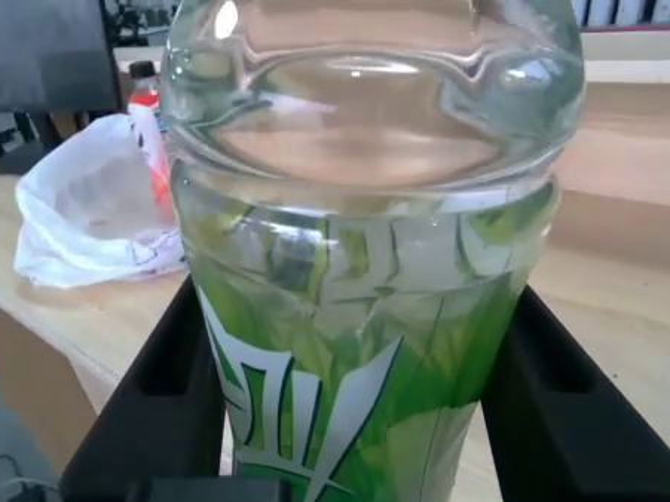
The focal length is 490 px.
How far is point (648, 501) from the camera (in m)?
0.06
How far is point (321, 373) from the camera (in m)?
0.08
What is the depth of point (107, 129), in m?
0.67
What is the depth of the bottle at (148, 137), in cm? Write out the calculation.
Physical span ≈ 17.7 cm
Edge pixels: (137, 61), (158, 205)
Span in the image = √((158 - 137)² + (205 - 61)²) = 146 px
Depth = focal length × physical span / span in the image = 490 × 17.7 / 146 = 59.4 cm
